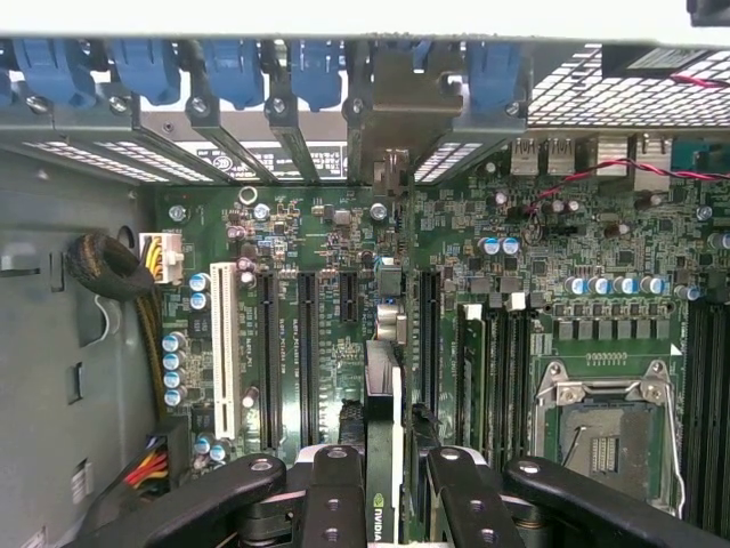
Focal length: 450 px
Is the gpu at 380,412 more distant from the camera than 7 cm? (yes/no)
yes
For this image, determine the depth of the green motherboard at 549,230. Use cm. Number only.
22.5
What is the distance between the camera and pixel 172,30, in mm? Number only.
74
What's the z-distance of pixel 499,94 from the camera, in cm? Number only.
10.8
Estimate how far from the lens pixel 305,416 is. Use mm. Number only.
231
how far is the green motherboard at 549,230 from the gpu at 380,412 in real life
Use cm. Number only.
14.8
